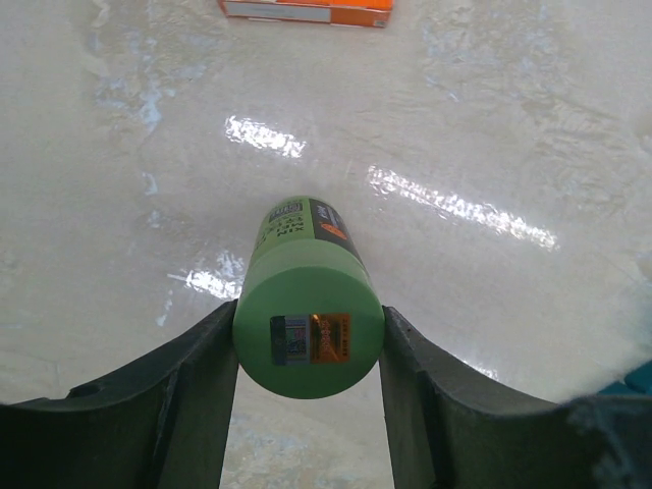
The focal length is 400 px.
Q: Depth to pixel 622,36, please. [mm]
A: 243 millimeters
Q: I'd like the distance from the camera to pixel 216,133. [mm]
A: 246 millimeters
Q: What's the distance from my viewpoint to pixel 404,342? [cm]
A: 10.3 centimeters
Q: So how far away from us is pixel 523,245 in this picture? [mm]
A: 256 millimeters
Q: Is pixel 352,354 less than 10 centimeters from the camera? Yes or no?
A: no
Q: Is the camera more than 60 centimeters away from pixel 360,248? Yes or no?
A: no
